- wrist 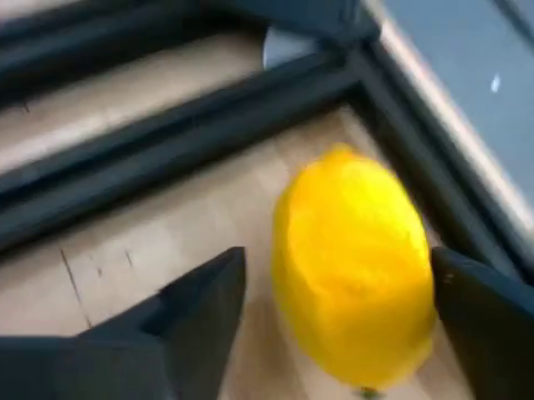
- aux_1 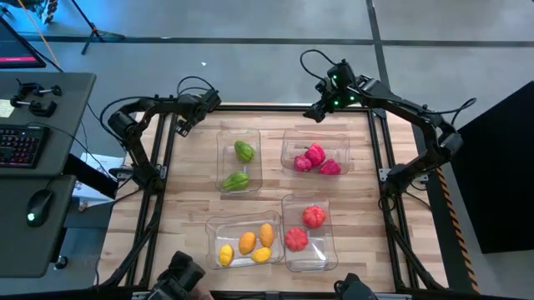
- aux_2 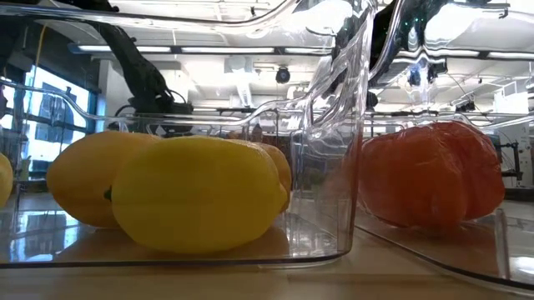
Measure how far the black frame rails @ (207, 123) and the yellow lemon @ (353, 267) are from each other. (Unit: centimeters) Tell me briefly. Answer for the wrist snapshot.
distance from the black frame rails @ (207, 123) to the yellow lemon @ (353, 267) is roughly 7.5 centimetres
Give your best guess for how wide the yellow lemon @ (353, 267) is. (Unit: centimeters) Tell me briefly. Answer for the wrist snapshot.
The width of the yellow lemon @ (353, 267) is 4.3 centimetres.
